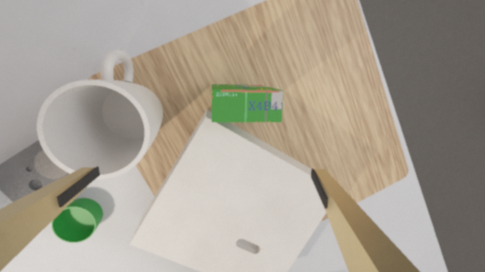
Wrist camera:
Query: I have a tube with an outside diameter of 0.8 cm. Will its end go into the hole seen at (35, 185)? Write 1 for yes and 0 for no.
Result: 1
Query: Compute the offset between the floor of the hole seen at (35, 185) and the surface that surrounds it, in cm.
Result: 0.7
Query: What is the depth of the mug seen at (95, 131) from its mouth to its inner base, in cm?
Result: 10.8
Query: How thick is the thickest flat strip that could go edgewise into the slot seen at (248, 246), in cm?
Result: 1.4
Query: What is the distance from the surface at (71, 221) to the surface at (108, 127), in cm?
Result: 14.6
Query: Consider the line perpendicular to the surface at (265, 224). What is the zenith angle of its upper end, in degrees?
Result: 0
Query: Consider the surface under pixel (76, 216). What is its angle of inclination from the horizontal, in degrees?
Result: 0
